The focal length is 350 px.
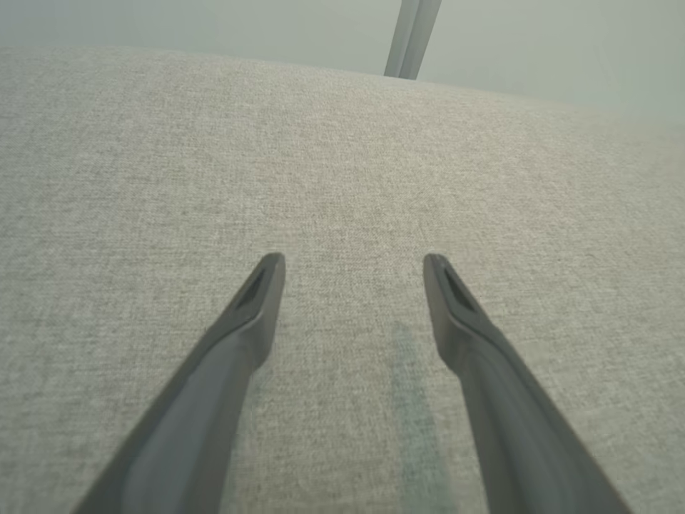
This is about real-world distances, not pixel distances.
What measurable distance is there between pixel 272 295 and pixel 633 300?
0.512 ft

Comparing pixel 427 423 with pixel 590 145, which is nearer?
pixel 427 423

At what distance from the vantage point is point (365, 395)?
104 millimetres

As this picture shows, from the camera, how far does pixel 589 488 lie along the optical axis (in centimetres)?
5.2

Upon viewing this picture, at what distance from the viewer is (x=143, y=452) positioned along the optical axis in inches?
2.21

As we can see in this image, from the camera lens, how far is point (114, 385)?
0.305ft

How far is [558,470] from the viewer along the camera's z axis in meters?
0.055

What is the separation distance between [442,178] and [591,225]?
0.271ft

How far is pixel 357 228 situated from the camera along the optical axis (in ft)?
0.483

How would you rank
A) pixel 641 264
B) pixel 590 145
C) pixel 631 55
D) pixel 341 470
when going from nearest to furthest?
pixel 341 470
pixel 641 264
pixel 590 145
pixel 631 55

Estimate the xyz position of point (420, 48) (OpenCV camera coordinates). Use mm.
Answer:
(142, -376, 611)

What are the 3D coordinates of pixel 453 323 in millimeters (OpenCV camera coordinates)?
(27, 16, 84)

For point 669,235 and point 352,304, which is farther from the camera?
point 669,235

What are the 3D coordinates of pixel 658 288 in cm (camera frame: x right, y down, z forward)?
(14.8, 1.5, 15.7)

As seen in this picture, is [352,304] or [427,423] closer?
[427,423]

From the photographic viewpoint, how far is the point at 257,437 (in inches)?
3.62

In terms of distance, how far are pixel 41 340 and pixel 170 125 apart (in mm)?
119

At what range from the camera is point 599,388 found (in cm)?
11.9

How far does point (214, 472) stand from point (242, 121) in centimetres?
16.9

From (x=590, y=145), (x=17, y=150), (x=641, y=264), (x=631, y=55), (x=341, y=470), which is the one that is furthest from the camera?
(x=631, y=55)

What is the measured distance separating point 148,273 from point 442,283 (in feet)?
0.310

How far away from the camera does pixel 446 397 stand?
0.108 m

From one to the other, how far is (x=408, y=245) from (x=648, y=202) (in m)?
0.177
